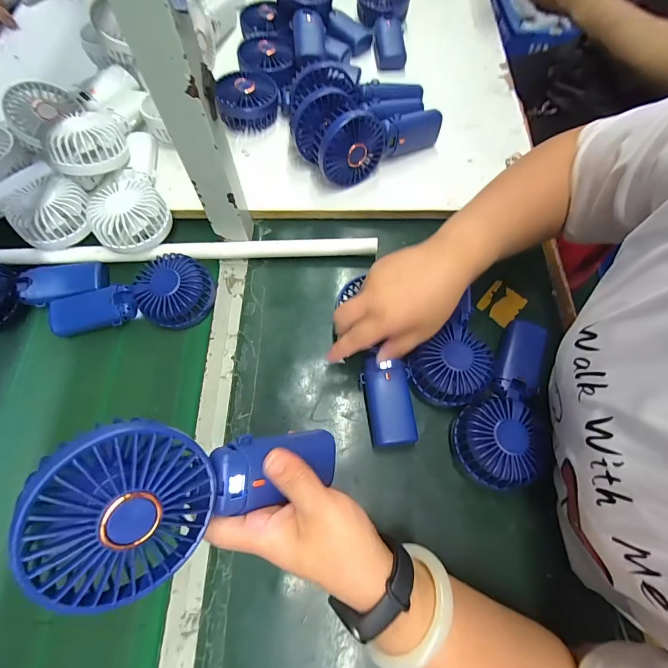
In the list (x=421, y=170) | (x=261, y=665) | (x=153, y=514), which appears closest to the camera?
(x=153, y=514)

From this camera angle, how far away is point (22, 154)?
48.0 cm

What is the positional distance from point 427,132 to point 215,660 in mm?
616

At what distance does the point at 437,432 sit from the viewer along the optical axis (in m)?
0.390

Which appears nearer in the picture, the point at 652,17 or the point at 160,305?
the point at 160,305

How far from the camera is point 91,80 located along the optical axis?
563 millimetres

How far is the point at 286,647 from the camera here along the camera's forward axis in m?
0.321

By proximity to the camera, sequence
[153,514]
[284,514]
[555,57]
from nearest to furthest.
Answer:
[153,514] → [284,514] → [555,57]

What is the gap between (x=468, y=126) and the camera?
21.38 inches

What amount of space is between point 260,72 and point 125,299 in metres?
0.369

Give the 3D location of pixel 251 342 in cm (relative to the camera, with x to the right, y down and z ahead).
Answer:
(-9.5, 0.9, 42.6)

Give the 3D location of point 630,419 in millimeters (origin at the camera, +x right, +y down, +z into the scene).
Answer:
(183, 53, 228)

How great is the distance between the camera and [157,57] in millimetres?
263

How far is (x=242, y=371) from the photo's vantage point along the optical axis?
0.412 metres

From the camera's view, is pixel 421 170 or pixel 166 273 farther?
pixel 421 170

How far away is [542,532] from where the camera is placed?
0.360 metres

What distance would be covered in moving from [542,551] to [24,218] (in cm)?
64.8

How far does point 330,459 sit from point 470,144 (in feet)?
1.587

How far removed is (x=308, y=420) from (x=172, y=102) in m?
0.310

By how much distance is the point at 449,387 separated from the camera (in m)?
0.371

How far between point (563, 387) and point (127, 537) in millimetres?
307

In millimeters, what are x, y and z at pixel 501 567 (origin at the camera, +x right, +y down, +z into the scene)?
(155, 217, 343)
